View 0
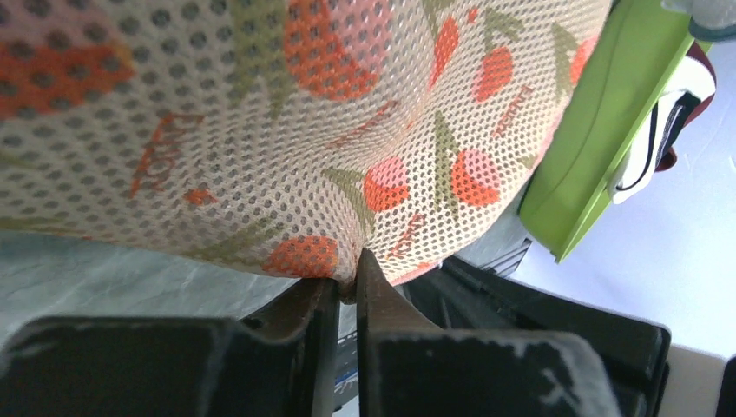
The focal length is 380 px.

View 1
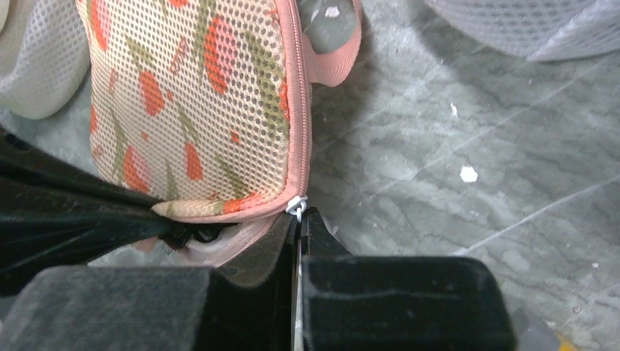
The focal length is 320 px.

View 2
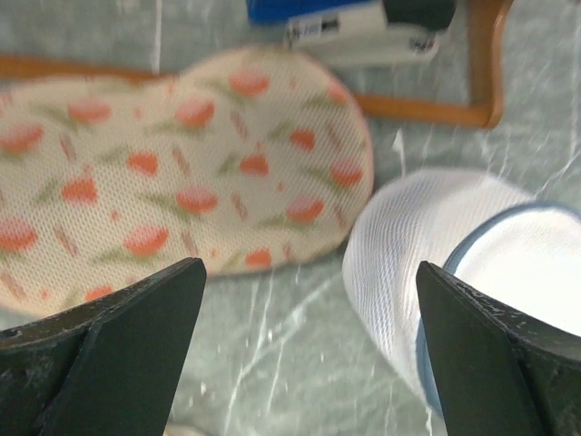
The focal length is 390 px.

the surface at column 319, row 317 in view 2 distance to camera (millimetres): 341
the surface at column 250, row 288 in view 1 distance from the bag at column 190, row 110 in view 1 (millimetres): 133
